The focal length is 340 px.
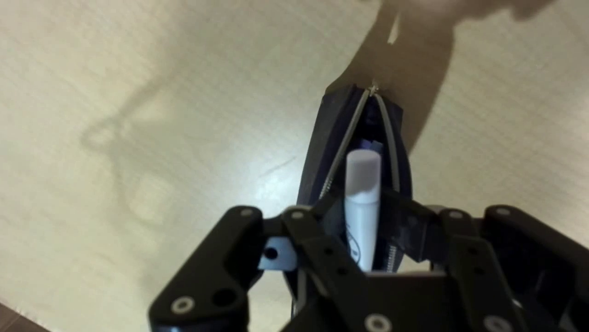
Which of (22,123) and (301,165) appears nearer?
(301,165)

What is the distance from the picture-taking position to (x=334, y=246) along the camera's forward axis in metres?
0.100

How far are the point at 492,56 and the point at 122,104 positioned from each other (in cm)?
29.2

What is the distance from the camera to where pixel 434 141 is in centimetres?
26.3

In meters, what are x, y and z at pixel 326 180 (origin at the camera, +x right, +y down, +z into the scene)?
(0.015, 0.007, 0.168)

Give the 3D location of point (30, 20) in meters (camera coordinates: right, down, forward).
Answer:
(-0.215, -0.119, 0.273)

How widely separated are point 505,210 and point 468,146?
0.148 meters

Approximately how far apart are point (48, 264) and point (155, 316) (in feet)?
1.371

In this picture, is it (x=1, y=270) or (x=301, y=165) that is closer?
(x=301, y=165)

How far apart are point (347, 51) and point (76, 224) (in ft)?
1.082

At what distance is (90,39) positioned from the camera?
0.892 feet

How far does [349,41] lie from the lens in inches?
9.54

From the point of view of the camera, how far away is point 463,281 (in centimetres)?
8.5

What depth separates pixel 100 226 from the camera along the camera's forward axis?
357 millimetres

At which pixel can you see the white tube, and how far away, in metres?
(363, 184), 0.150 metres

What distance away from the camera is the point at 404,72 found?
0.805ft

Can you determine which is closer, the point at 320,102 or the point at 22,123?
the point at 320,102

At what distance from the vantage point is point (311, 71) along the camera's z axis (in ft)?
0.838
